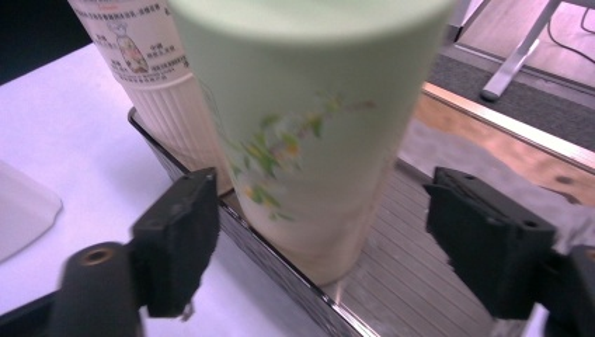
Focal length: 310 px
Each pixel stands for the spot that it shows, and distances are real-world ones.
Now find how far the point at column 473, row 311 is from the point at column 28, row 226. 32 cm
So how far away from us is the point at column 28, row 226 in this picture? 23 cm
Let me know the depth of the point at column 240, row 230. 17 cm
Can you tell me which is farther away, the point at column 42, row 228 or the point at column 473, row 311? the point at column 42, row 228
